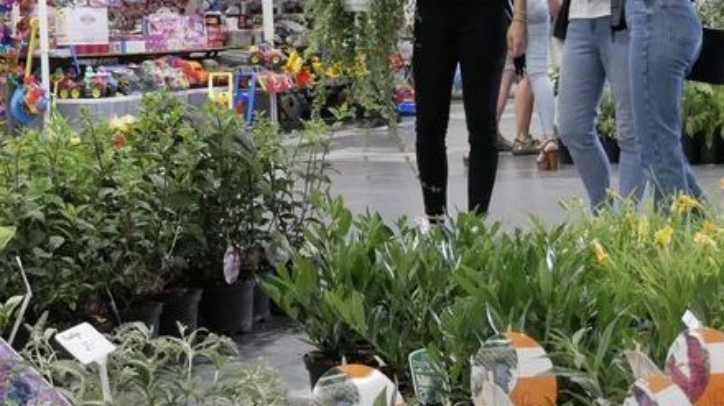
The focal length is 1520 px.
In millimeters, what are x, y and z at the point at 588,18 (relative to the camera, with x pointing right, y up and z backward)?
(703, 573, -4732)

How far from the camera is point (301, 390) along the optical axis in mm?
3719

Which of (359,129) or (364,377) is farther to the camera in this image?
(359,129)

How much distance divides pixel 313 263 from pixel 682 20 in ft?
5.57

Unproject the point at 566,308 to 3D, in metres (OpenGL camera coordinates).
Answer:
(0.32, -0.17, -2.42)

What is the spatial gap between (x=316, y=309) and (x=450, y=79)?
6.78ft

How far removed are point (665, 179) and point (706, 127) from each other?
14.1 ft

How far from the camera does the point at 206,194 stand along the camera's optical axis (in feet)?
14.0

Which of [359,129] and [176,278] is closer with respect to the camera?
[176,278]

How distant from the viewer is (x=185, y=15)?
436 inches

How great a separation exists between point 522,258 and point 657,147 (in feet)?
6.14

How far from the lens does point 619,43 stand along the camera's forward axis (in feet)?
14.9

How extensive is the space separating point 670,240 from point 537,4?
5620mm

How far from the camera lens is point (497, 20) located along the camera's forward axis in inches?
190

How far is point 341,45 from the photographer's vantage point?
5.56m

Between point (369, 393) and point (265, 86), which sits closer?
point (369, 393)

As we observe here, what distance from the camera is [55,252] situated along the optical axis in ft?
12.6

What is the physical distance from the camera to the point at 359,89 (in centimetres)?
588

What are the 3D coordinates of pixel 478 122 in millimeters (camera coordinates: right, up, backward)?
(373, 260, -4902)

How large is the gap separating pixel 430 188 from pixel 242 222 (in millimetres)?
757

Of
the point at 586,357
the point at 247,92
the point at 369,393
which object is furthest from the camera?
the point at 247,92

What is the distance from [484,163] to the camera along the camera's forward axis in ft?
16.2

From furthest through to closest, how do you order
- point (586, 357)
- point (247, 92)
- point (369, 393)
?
point (247, 92)
point (586, 357)
point (369, 393)
